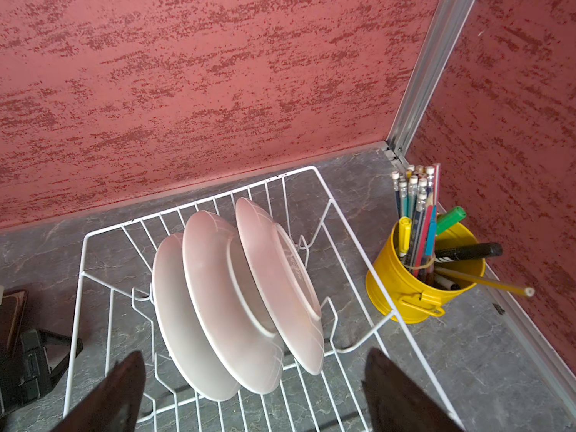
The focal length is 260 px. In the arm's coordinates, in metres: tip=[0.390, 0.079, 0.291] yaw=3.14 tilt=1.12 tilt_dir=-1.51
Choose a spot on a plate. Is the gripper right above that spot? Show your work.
Plate: at (233, 315)
Where the gripper would land: (278, 411)
Error right in the picture ≈ -0.030 m
Error up in the picture ≈ 0.059 m
Picture right, in the arm's axes = (cos(yaw), sin(yaw)) = (cos(3.14), sin(3.14)) = (-1.000, 0.002)
Picture up, in the arm's axes = (-sin(yaw), cos(yaw)) = (-0.002, -1.000)
Move = error right × picture right + error up × picture up = -0.030 × (-1.000, 0.002) + 0.059 × (-0.002, -1.000) = (0.030, -0.059) m
Goal = tip + move = (0.390, 0.079) + (0.030, -0.059) = (0.420, 0.020) m
Distance to move = √(0.030² + (-0.059)²) = 0.066 m
Lined up (within 0.02 m)? 0.066 ≥ 0.02, so no
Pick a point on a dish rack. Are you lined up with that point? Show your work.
Dish rack: at (313, 418)
Where the gripper would land: (278, 411)
Error right in the picture ≈ 0.040 m
Error up in the picture ≈ -0.008 m
Picture right, in the arm's axes = (cos(yaw), sin(yaw)) = (cos(3.14), sin(3.14)) = (-1.000, 0.002)
Picture up, in the arm's axes = (-sin(yaw), cos(yaw)) = (-0.002, -1.000)
Move = error right × picture right + error up × picture up = 0.040 × (-1.000, 0.002) + (-0.008) × (-0.002, -1.000) = (-0.040, 0.008) m
Goal = tip + move = (0.390, 0.079) + (-0.040, 0.008) = (0.350, 0.087) m
Distance to move = √((-0.040)² + 0.008²) = 0.041 m
Lined up (within 0.02 m)? 0.041 ≥ 0.02, so no
